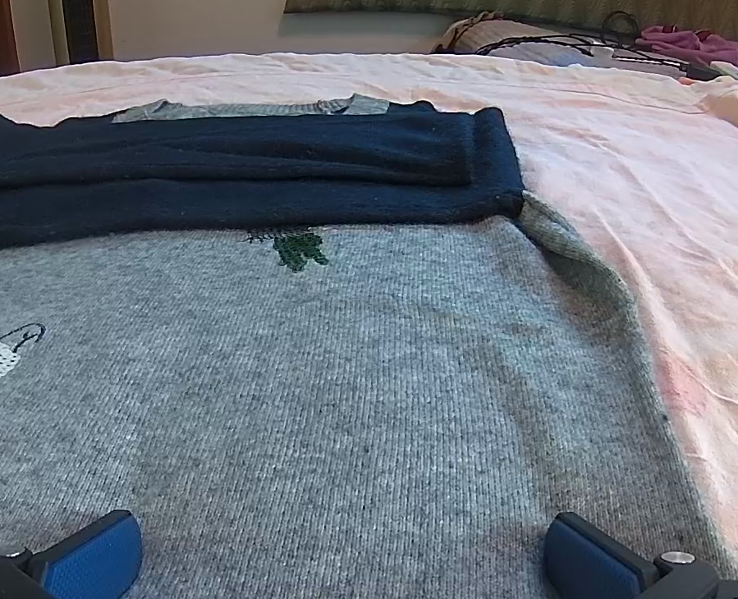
Depth to the point at (224,438), please.
about 162 mm
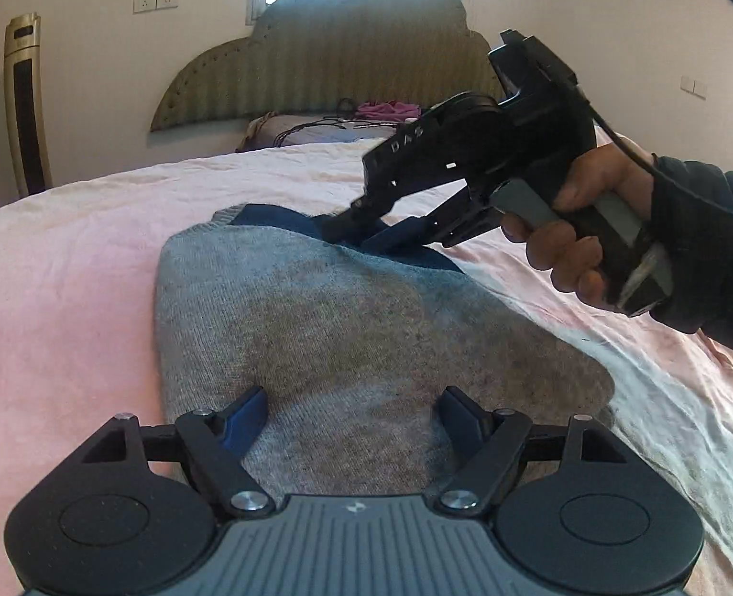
Depth to the point at (279,485), please.
about 118 mm
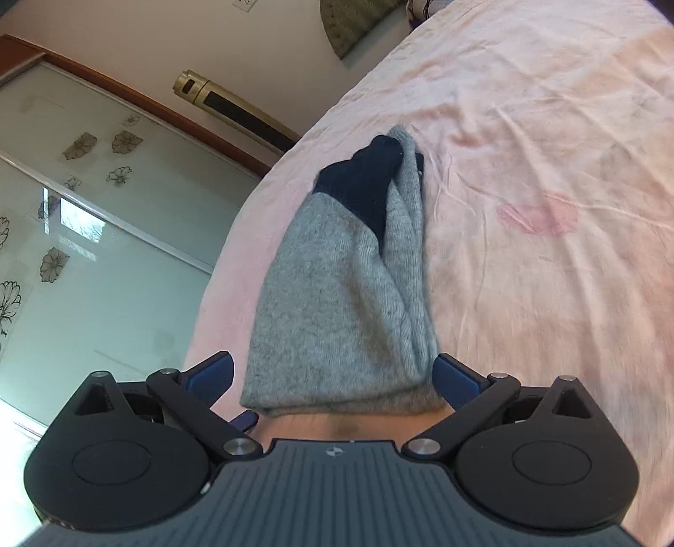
Depth to the point at (509,420), please.
about 74 mm
